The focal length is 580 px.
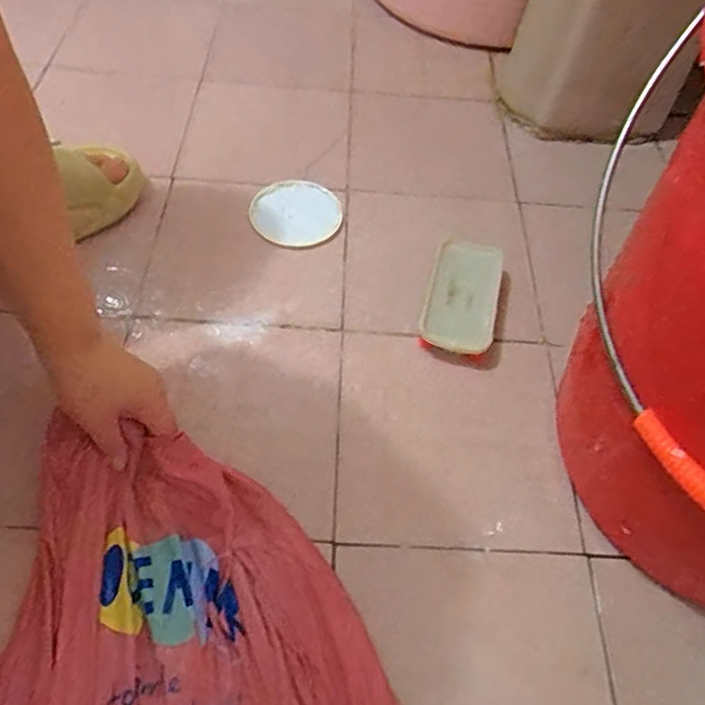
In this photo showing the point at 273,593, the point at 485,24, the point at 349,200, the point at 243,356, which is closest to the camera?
the point at 273,593

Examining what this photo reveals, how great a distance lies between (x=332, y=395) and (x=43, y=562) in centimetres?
25.6

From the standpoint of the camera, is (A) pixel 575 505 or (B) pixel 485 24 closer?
(A) pixel 575 505

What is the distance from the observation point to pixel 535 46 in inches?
35.27

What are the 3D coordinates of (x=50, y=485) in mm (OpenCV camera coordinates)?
(-227, 99, 435)

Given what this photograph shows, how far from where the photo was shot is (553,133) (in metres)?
0.74

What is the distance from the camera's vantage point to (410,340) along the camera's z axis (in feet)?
1.85

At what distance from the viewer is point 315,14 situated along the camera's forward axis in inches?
34.20

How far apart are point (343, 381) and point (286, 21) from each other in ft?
2.02

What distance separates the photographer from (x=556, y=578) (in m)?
0.46

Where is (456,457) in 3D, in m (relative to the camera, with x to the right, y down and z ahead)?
(0.090, 0.091, 0.503)

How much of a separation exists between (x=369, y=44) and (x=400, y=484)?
26.05 inches

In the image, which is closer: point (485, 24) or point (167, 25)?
point (167, 25)

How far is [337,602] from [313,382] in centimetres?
18.7

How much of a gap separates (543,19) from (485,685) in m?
0.87

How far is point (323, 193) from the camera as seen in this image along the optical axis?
66.1 cm

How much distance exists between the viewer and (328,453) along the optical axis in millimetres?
498

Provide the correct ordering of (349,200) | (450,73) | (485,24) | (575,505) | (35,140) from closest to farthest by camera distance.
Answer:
(35,140) → (575,505) → (349,200) → (450,73) → (485,24)

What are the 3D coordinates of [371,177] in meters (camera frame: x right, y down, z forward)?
(0.022, -0.205, 0.679)

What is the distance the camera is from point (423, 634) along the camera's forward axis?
42.9 cm

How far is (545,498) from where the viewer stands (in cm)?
48.6

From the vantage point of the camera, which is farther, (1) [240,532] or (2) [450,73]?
(2) [450,73]
